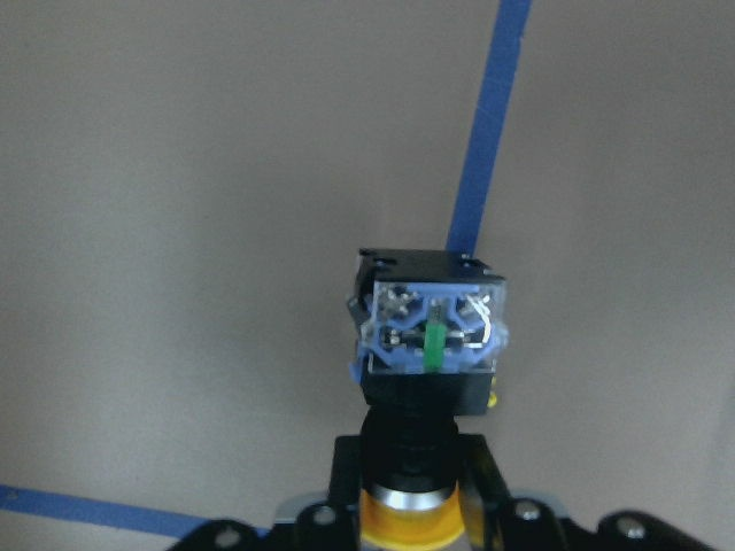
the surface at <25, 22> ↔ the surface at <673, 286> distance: 23 cm
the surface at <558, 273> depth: 19 cm
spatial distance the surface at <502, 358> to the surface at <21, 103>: 18 cm
